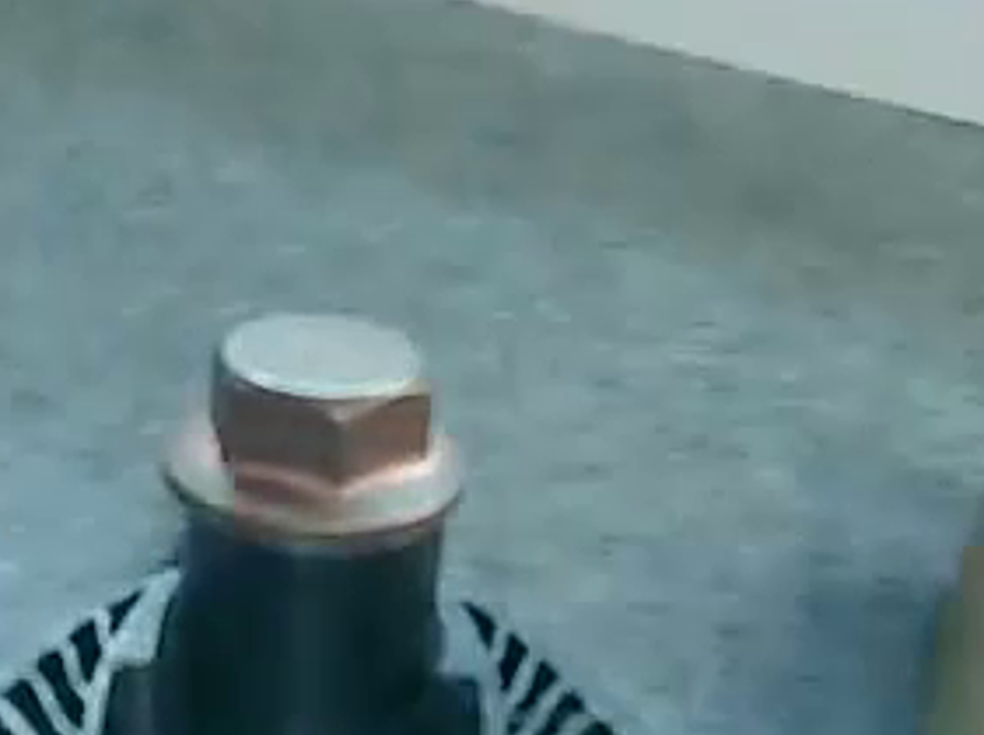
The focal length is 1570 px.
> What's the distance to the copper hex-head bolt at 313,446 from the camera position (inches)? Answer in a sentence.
The range from the camera to the copper hex-head bolt at 313,446 is 4.1 inches.
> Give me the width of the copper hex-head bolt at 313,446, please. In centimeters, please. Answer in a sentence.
In reality, the copper hex-head bolt at 313,446 is 1.8 centimeters wide.
